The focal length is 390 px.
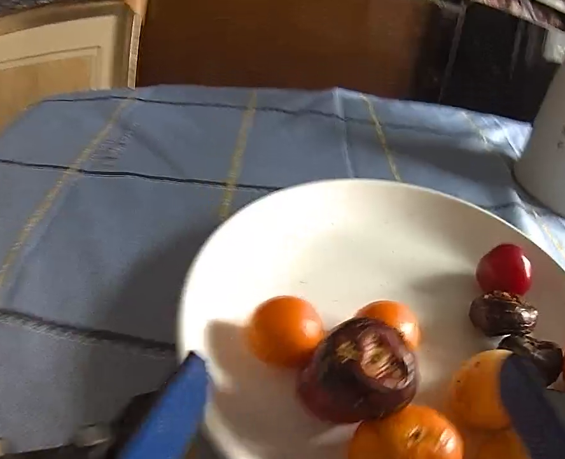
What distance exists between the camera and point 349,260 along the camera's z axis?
257 mm

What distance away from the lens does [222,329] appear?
0.636 ft

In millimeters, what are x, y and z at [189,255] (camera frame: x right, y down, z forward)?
(-63, 17, 259)

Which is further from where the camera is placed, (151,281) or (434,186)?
(434,186)

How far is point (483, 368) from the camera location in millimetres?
150

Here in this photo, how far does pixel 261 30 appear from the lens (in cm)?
95.5

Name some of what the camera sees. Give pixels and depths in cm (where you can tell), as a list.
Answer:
- large dark chestnut (358,370): 12.9 cm
- white plate (332,239): 26.7 cm
- red plum (502,268): 21.8 cm
- wooden cabinet (39,62)

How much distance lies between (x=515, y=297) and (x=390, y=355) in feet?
0.39

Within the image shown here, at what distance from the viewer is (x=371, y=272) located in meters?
0.25

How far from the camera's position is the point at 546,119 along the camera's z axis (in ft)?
1.15

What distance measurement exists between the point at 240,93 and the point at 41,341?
392mm

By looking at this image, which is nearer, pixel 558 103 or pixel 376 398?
pixel 376 398

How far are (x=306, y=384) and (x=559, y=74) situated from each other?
0.42 meters

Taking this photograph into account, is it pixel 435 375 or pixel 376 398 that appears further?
pixel 435 375

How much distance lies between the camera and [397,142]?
43.3 centimetres

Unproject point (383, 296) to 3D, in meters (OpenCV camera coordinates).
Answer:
(0.063, 0.042, 0.237)

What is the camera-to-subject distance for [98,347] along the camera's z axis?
19.6cm

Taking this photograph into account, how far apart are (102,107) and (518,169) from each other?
51.4 centimetres
